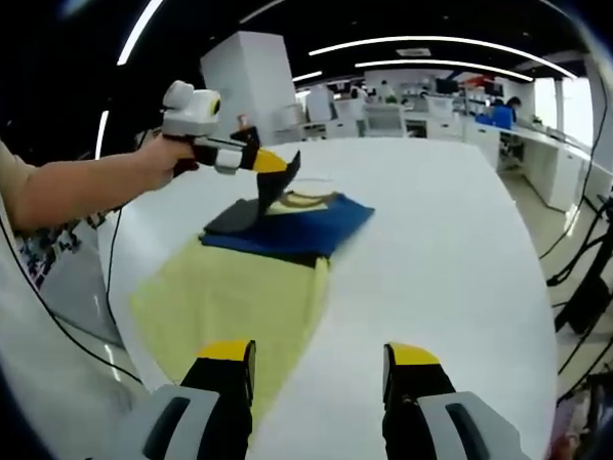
| estimated 3D distance, the pale yellow template near <225, 296> to the white table near <436, 245> | 28.1 centimeters |
| viewer distance to the pale yellow template near <225, 296> | 25.9 centimeters |
| distant one of the surface at <396, 93>, the white table near <436, 245> | The surface at <396, 93> |
| distance camera to the surface at <163, 262> | 37.9 centimeters |
| how much farther the surface at <250, 130> is than the surface at <457, 385> | 267.2 centimeters |
| the surface at <313, 220> observed depth | 36.6 centimeters |
| the surface at <398, 166> observed depth | 53.6 centimeters |
| the surface at <348, 361> camera depth | 16.0 centimeters |
